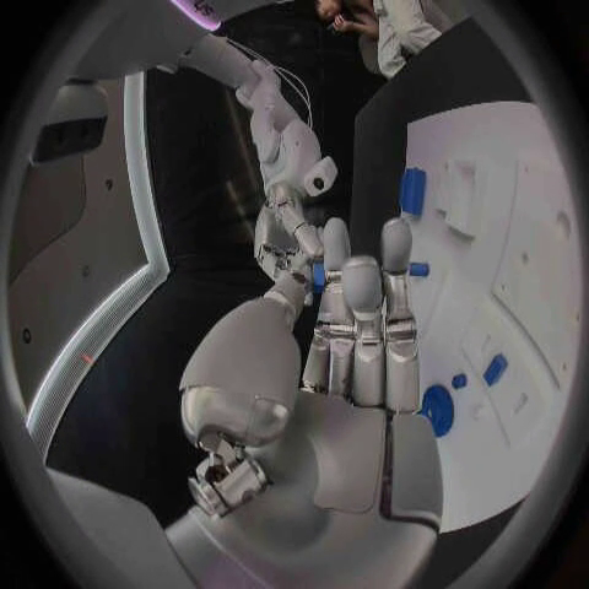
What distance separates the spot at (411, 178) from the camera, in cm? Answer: I'd estimate 19.1cm.
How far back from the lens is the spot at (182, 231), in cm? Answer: 151.3cm from the camera.
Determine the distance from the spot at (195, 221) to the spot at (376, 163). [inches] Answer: Around 64.0in.
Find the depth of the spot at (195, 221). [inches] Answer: 55.3in, roughly.
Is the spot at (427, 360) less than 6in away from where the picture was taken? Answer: No.
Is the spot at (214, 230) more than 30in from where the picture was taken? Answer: Yes.
